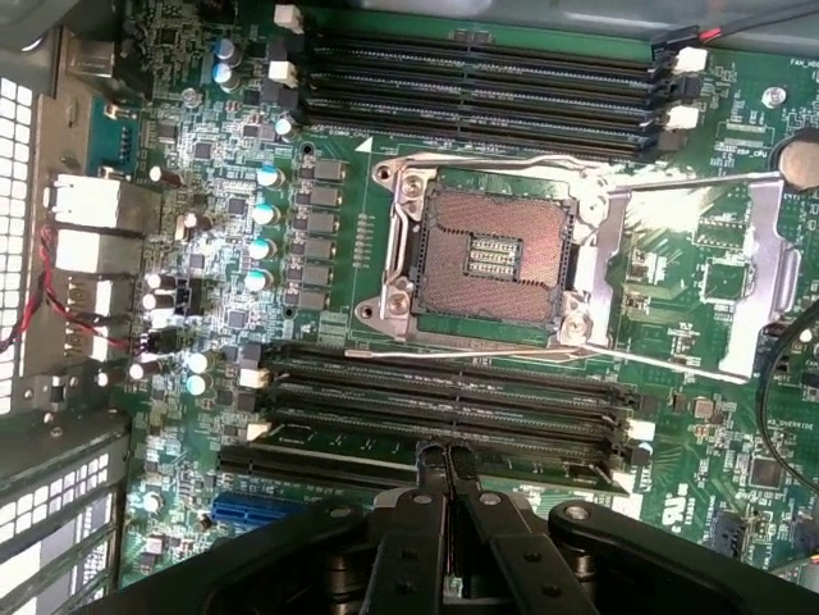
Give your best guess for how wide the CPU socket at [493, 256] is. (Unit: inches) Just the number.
2.3
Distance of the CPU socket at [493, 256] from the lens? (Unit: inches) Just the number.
7.9
